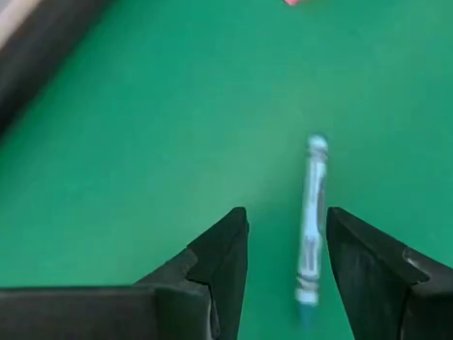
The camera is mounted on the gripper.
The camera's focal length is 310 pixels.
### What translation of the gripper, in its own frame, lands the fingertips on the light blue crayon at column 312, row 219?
right 0.016 metres / down 0.021 metres / forward 0.041 metres

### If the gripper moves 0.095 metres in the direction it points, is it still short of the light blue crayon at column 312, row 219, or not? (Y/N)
N

